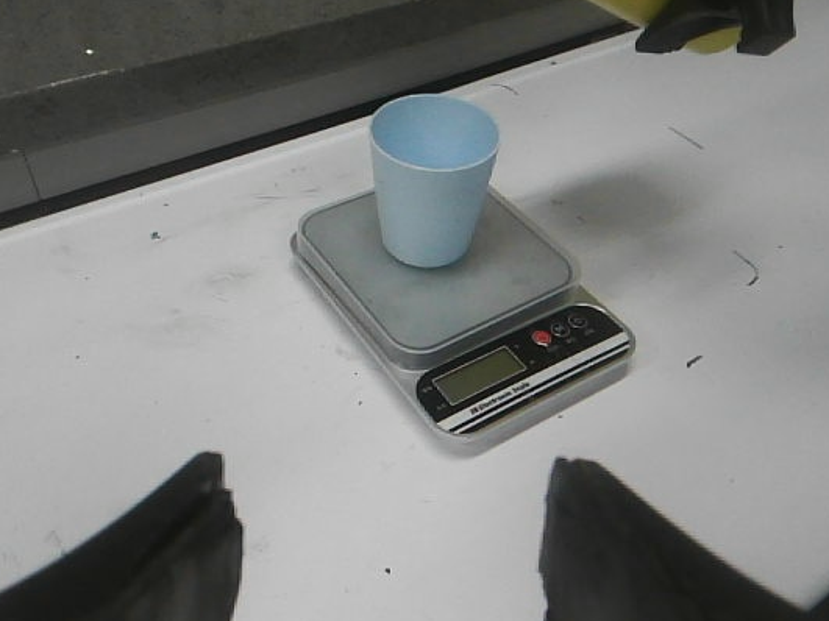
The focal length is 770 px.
Centering the tool tip on the cup at (x=433, y=141) calls for a sideways translation of 25 mm right.
The along-axis distance from the fingertips to the cup at (x=433, y=141) works out to 378 mm.
From the hand's current position, the scale at (x=490, y=340) is to the right.
